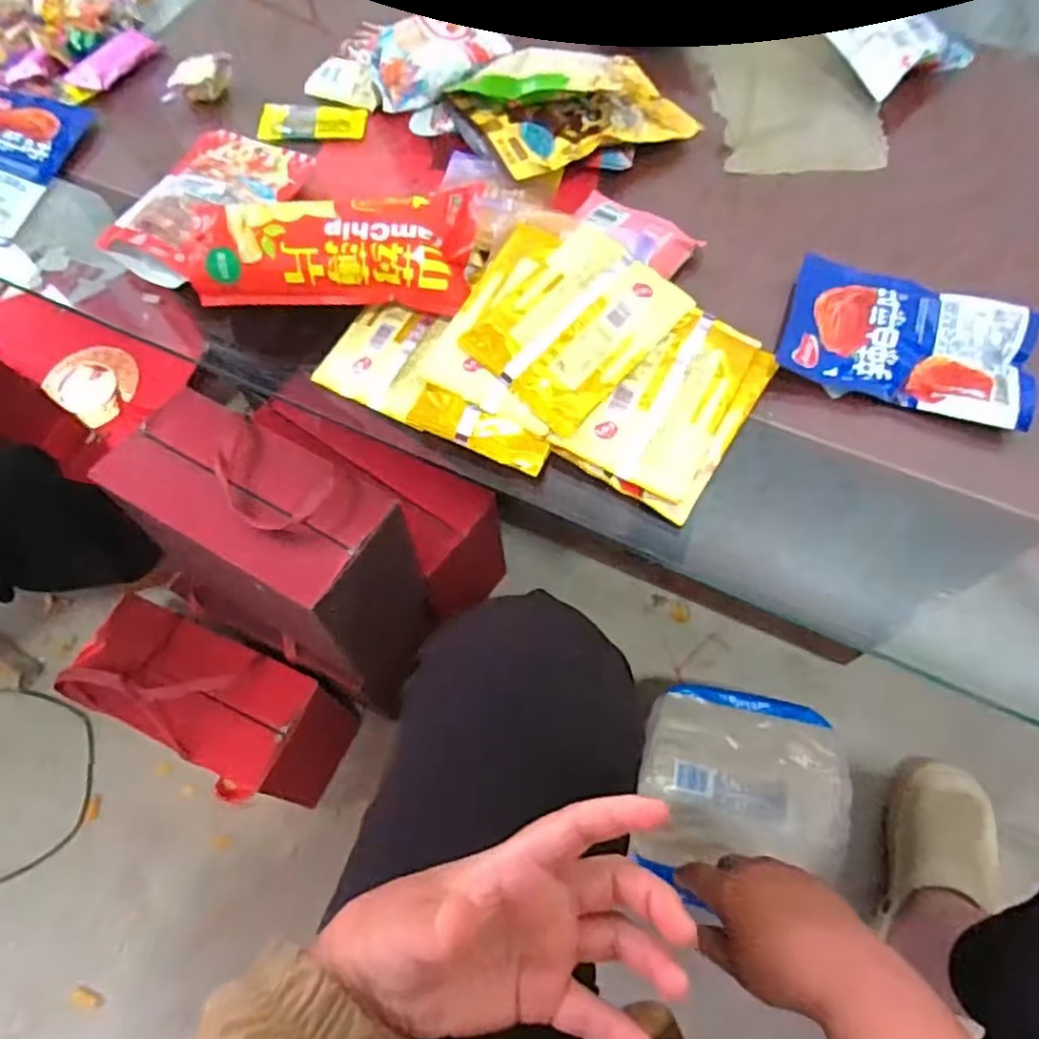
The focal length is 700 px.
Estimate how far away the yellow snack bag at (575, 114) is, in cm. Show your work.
Edge pixels: (447, 92), (700, 130)
Actual size: about 21.9 cm
Size in the image = sqrt((700 - 447)^2 + (130 - 92)^2) = 256 px
Distance from the camera = focal length * actual size / size in the image = 700 * 21.9 / 256 = 59.9 cm
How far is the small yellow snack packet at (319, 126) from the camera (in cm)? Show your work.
Edge pixels: (257, 123), (368, 123)
Actual size: about 10.4 cm
Size in the image = 368 - 257 = 111 px
Distance from the camera = focal length * actual size / size in the image = 700 * 10.4 / 111 = 65.6 cm
